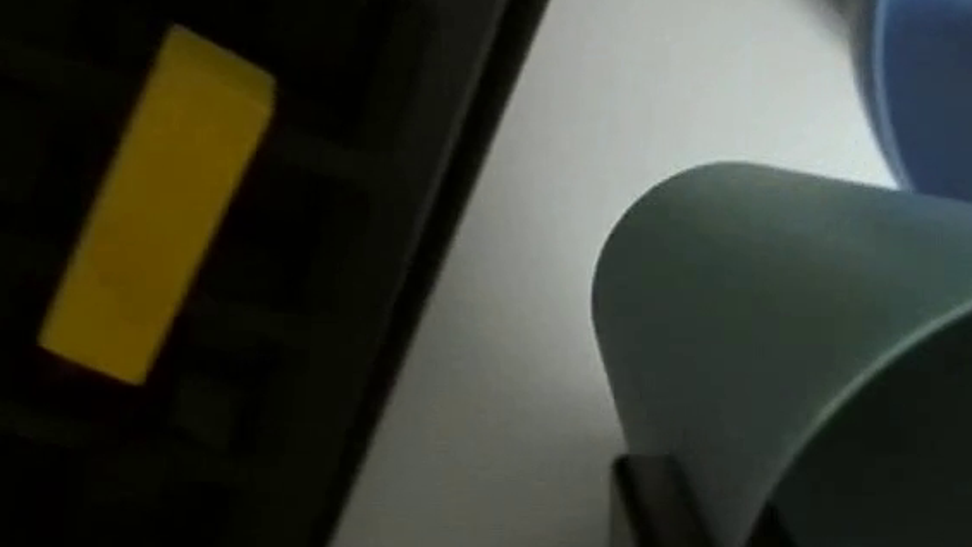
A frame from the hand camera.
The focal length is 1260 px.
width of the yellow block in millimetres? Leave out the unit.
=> 27
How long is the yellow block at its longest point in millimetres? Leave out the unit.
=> 85
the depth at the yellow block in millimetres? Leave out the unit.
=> 282
